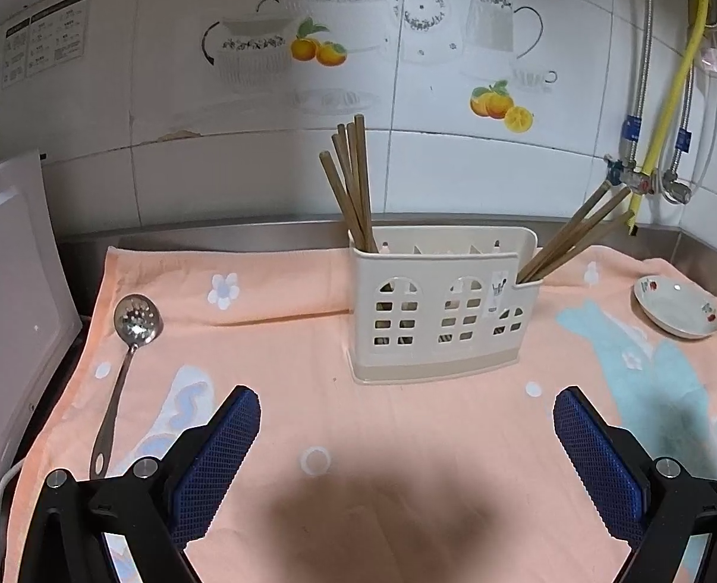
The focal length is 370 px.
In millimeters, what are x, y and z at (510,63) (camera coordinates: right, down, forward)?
(189, -299, 380)

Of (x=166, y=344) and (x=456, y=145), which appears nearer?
(x=166, y=344)

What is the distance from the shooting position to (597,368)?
0.373 metres

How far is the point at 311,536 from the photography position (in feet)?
0.722

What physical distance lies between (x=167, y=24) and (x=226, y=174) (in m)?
0.213

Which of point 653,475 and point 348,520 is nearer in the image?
point 653,475

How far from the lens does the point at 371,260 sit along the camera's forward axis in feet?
0.966

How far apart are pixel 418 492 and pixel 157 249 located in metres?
0.399

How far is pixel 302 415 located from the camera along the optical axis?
0.325 m

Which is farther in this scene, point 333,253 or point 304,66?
point 333,253

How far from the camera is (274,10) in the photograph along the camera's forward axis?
318mm

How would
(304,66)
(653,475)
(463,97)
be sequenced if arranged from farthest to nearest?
(463,97) → (304,66) → (653,475)

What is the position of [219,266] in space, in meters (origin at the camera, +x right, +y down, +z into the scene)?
(-0.173, -0.030, 0.431)

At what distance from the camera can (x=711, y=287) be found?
471 mm

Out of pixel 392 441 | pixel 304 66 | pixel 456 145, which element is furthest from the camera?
pixel 456 145

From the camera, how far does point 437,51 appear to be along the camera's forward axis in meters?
0.367

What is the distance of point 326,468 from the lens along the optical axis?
0.903 ft

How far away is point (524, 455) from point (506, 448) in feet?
0.057

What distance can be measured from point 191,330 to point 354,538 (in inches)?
12.34

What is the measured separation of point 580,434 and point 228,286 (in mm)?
422

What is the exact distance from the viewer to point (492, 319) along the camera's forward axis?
344 mm

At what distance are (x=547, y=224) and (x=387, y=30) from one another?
356 millimetres

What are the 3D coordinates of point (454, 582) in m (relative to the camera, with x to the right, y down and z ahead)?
(0.057, 0.199, 0.185)
